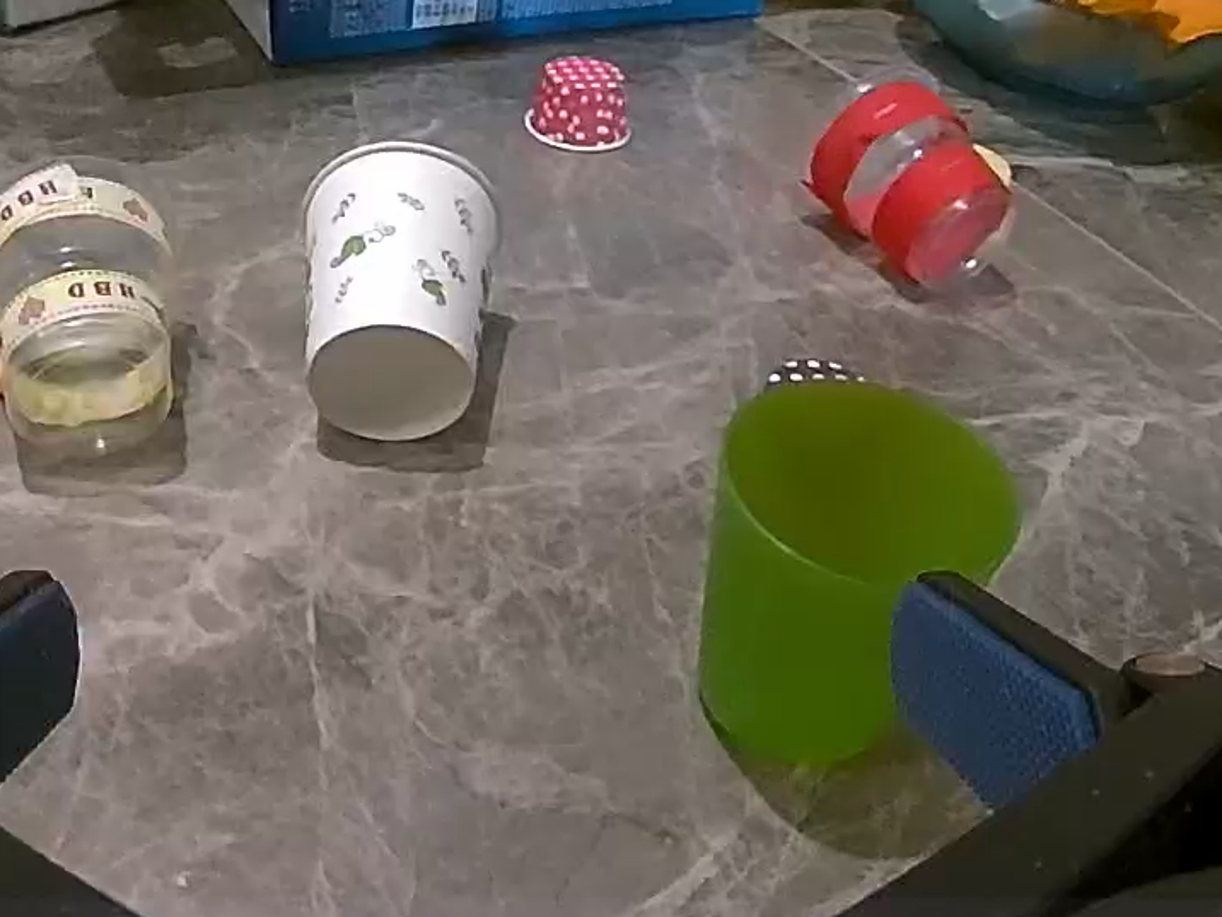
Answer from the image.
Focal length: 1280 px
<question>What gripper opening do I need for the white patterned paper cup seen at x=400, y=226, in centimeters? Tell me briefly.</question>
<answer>That'd be about 5.4 cm.</answer>
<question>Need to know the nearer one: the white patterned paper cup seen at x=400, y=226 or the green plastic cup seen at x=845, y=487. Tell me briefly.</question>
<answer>The green plastic cup is the nearer one.</answer>
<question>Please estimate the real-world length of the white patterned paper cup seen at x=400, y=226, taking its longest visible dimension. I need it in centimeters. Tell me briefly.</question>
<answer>close to 9.7 cm</answer>
